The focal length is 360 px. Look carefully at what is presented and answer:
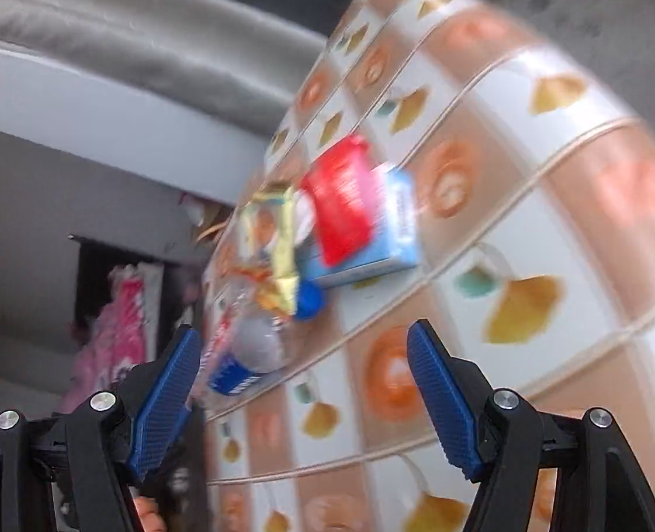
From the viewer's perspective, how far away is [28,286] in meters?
2.322

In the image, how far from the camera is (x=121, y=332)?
1.956 metres

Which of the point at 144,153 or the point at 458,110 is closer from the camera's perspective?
the point at 458,110

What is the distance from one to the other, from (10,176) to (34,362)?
2.886 meters

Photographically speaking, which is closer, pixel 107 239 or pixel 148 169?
pixel 148 169

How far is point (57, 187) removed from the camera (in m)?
1.650

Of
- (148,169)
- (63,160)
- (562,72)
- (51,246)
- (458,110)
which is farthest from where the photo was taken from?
(51,246)

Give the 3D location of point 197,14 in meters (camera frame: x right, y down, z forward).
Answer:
(-0.285, -0.563, 0.620)

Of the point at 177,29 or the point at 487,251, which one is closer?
the point at 487,251

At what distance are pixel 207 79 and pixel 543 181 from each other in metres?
0.770

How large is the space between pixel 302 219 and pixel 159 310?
7.080 feet

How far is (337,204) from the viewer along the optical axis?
26.3 cm

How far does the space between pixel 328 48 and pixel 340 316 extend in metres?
0.421

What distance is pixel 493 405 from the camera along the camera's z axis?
7.5cm

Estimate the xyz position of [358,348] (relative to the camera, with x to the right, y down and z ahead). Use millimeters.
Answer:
(27, 71, 299)

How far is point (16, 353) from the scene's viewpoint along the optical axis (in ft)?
9.817

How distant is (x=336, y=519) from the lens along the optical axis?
25.9 cm

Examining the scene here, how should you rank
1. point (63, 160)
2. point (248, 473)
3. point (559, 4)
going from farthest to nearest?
1. point (63, 160)
2. point (559, 4)
3. point (248, 473)

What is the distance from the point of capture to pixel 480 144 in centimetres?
23.2

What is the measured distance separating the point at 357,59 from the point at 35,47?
827 millimetres

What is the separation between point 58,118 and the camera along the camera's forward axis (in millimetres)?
728

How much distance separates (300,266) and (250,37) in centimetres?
65.4

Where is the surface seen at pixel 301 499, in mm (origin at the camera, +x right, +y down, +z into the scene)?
(-21, 233, 303)
